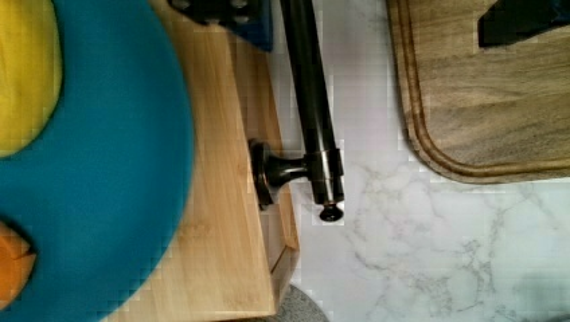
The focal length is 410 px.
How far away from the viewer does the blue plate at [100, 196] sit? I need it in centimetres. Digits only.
25.5
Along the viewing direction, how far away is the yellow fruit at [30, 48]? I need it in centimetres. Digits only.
22.1
